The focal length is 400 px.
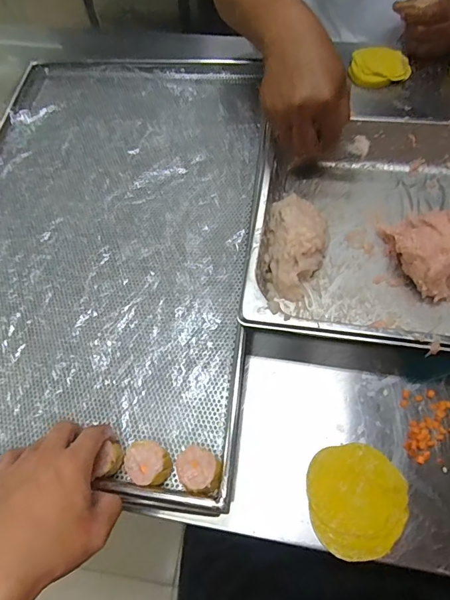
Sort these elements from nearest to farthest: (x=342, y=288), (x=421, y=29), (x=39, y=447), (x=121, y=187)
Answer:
(x=39, y=447) < (x=342, y=288) < (x=121, y=187) < (x=421, y=29)

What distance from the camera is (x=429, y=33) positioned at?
624 mm

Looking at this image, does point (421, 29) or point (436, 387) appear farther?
point (421, 29)

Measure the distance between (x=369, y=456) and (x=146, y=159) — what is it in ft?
1.544

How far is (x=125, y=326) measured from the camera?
1.501 ft

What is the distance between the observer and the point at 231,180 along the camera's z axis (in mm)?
534

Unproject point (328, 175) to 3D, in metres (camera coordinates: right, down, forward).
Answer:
(0.149, -0.179, 0.573)

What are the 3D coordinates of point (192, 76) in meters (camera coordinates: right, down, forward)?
(-0.052, -0.354, 0.630)

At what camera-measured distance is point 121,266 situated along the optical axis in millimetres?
497

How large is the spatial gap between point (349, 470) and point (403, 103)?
1.849 feet

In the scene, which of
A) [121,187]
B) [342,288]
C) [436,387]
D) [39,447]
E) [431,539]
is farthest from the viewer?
[121,187]

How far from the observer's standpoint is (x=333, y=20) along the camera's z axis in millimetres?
790

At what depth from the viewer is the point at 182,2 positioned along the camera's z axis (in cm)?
126.6

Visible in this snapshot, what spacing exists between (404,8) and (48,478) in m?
0.808

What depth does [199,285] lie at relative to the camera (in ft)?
1.539

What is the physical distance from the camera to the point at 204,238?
0.498 meters

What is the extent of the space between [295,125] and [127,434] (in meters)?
0.384

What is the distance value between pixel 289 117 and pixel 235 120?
0.149 meters

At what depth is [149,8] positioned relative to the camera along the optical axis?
4.258 ft

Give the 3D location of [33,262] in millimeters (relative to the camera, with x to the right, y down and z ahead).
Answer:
(-246, -48, 511)

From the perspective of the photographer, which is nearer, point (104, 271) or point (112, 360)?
point (112, 360)

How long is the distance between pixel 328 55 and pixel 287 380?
0.362 m

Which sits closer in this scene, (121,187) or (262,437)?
(262,437)
